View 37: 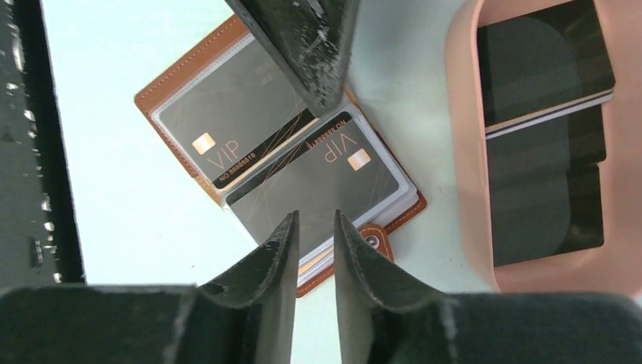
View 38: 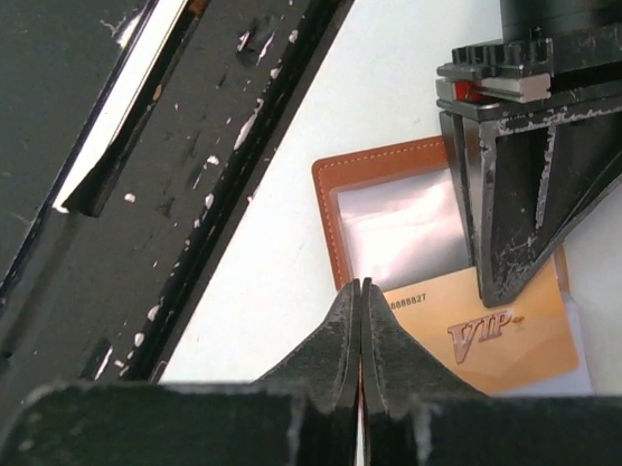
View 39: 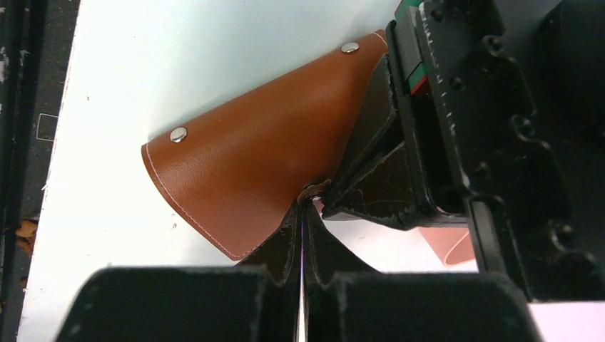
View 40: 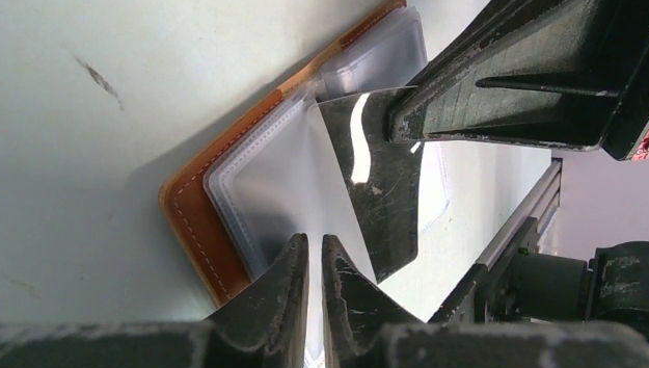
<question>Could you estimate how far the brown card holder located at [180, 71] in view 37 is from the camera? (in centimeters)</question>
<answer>Around 19.5 centimetres.</answer>
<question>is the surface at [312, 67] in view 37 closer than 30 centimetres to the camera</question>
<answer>Yes.</answer>
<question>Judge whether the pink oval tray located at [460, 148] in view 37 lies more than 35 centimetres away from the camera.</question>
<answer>No.</answer>
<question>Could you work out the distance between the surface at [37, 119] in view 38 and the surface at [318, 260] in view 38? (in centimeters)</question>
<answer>Approximately 13.1 centimetres.</answer>
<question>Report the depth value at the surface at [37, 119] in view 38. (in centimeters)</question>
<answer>Around 21.3 centimetres.</answer>
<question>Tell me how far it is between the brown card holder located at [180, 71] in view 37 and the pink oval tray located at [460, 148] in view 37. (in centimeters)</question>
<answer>Approximately 16.3 centimetres.</answer>
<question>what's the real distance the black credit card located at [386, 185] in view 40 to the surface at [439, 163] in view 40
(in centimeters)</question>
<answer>Best guess: 5.1 centimetres.</answer>
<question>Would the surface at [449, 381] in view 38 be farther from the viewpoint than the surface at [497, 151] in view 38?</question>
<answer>No.</answer>
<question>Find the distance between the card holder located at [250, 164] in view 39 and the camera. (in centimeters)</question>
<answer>The card holder located at [250, 164] in view 39 sits about 12.2 centimetres away.</answer>
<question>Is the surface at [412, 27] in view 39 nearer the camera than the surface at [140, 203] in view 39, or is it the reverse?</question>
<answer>The surface at [412, 27] in view 39 is the nearer one.</answer>
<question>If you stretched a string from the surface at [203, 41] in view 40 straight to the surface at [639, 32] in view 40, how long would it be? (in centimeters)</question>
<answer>Close to 14.0 centimetres.</answer>
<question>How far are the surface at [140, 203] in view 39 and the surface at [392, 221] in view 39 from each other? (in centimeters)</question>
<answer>Approximately 11.5 centimetres.</answer>
